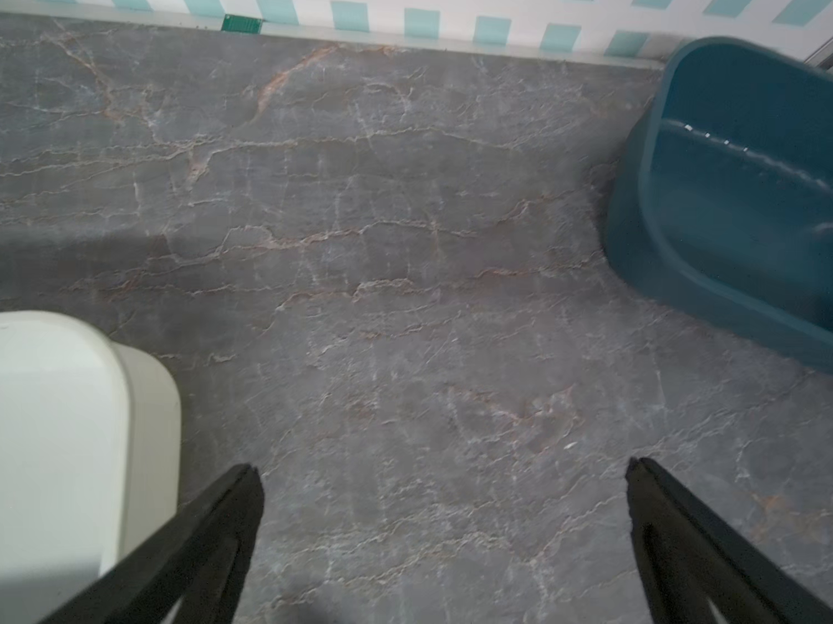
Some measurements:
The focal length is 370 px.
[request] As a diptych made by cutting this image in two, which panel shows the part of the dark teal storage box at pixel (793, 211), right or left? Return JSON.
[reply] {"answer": "right"}
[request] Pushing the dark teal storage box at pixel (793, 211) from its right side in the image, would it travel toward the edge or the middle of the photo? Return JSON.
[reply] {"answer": "the middle"}
